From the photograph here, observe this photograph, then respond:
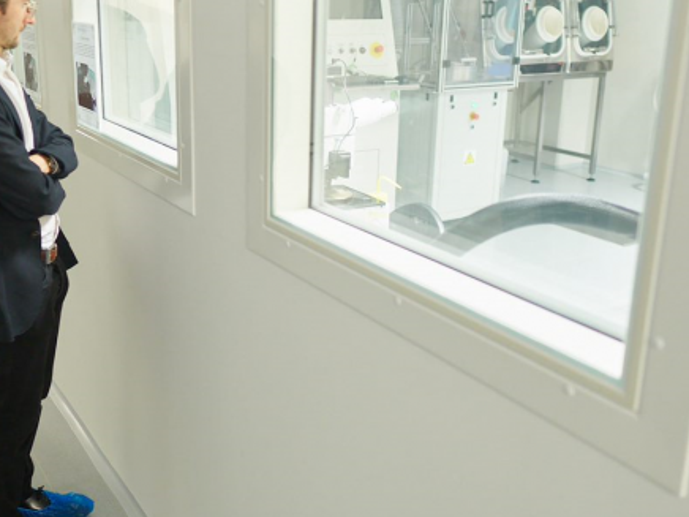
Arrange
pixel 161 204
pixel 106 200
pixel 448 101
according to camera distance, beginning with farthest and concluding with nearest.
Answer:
pixel 448 101
pixel 106 200
pixel 161 204

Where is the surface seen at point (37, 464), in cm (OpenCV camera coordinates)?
(-113, 76, 283)

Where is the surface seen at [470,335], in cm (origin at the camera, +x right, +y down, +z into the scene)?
(18, 11, 112)

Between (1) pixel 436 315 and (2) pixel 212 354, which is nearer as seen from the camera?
(1) pixel 436 315

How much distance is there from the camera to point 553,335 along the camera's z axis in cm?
106

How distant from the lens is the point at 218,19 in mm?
1666

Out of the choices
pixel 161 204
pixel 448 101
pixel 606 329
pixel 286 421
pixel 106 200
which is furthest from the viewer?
pixel 448 101

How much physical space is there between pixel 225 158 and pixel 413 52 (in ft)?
3.48

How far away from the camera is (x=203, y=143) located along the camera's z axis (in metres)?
1.81

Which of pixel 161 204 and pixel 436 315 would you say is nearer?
pixel 436 315

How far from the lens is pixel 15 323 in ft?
6.38

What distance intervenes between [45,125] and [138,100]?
0.39 meters

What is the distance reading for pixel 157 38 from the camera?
2.23 m

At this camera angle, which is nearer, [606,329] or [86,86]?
[606,329]

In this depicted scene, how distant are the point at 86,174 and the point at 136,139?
1.36 feet

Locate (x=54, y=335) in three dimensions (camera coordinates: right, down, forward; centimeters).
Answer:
(-85, 23, 225)

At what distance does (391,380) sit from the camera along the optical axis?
1.33 m

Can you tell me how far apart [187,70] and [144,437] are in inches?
47.5

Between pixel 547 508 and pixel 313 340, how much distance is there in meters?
0.58

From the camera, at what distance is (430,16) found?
8.67 feet

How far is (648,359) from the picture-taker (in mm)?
903

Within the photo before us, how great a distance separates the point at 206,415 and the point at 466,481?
97 cm

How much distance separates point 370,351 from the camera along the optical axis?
4.46 feet
